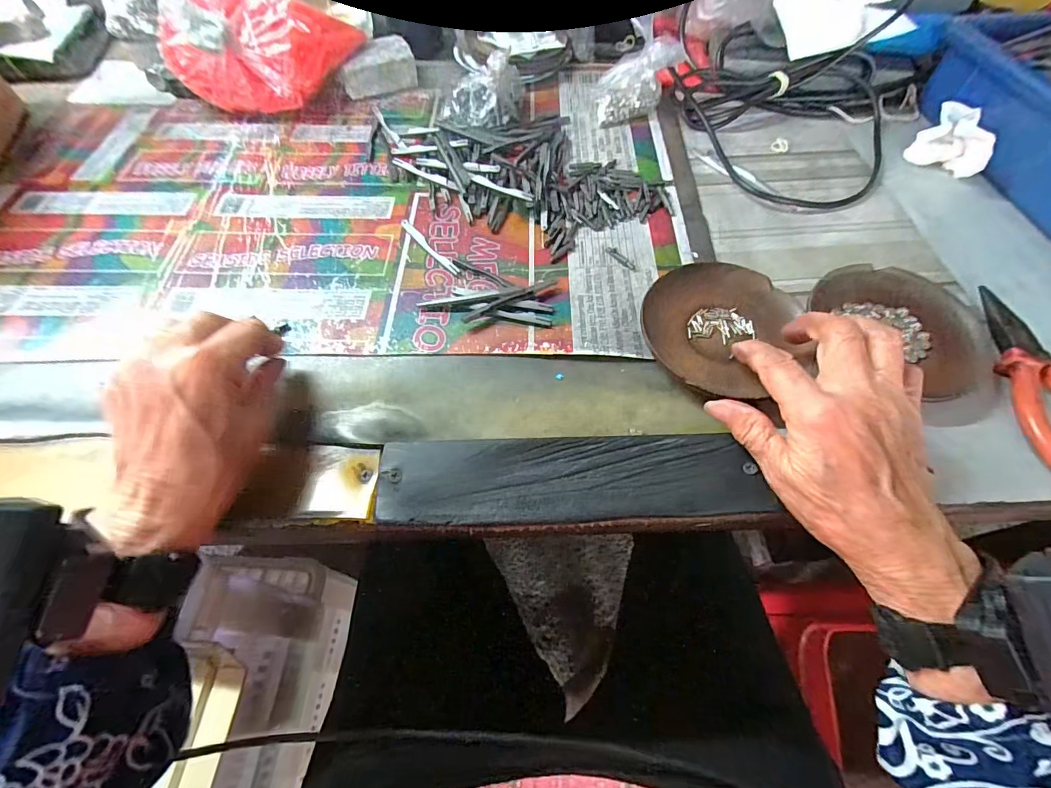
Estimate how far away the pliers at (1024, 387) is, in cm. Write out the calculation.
Opposite edges: (980, 286), (1050, 470)
Real size across the line of sight ≈ 13.3 cm
Size in the image = √((1050 - 980)² + (470 - 286)²) = 197 px
Focal length ≈ 450 px
Distance from the camera = focal length × real size / size in the image = 450 × 13.3 / 197 = 30.4 cm
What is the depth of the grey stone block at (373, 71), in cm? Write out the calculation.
Opposite edges: (338, 77), (416, 60)
Real size across the line of sight ≈ 8.7 cm
Size in the image = √((416 - 338)² + (77 - 60)²) = 80 px
Distance from the camera = focal length × real size / size in the image = 450 × 8.7 / 80 = 48.9 cm
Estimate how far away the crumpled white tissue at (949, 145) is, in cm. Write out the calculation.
Opposite edges: (916, 133), (991, 157)
Real size across the line of sight ≈ 7.4 cm
Size in the image = √((991 - 916)² + (157 - 133)²) = 79 px
Distance from the camera = focal length × real size / size in the image = 450 × 7.4 / 79 = 42.2 cm
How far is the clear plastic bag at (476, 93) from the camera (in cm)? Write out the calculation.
Opposite edges: (445, 97), (522, 96)
Real size across the line of sight ≈ 7.6 cm
Size in the image = √((522 - 445)² + (97 - 96)²) = 77 px
Distance from the camera = focal length × real size / size in the image = 450 × 7.6 / 77 = 44.4 cm
